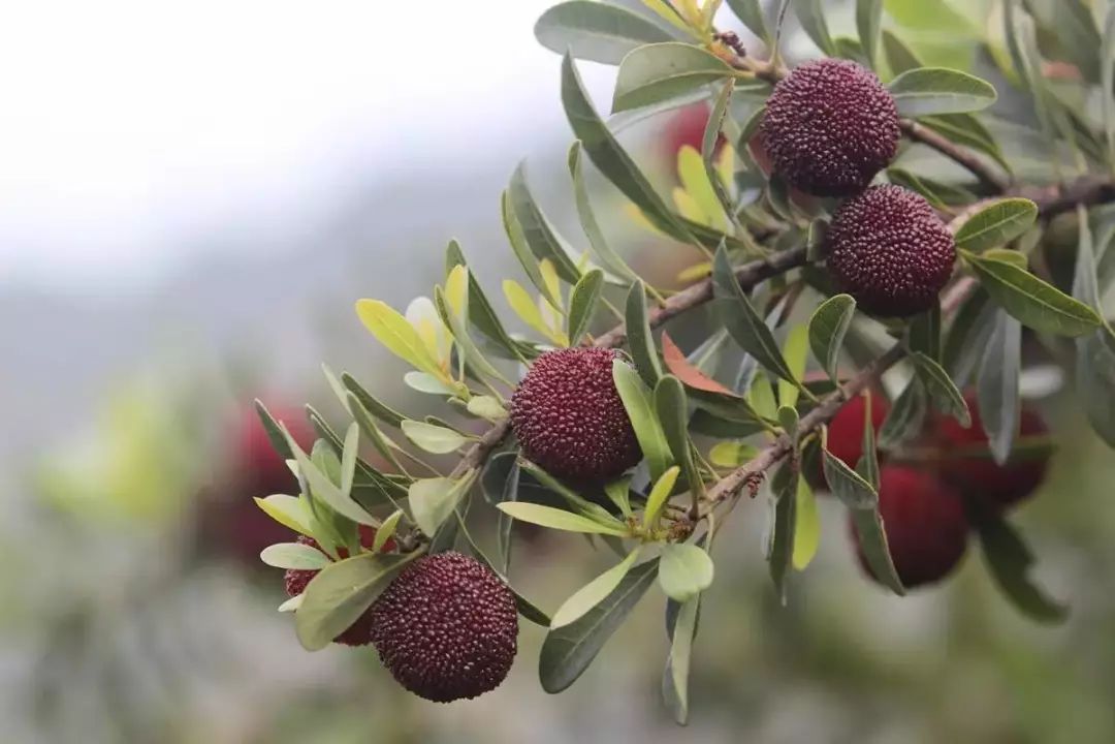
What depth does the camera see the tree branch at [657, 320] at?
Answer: ~30.7 cm
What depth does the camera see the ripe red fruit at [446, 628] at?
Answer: ~26.7 cm
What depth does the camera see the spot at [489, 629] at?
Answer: ~27.1 cm
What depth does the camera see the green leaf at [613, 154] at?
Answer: ~32.5 cm
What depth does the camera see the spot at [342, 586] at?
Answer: ~26.5 cm
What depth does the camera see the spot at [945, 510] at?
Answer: ~44.6 cm
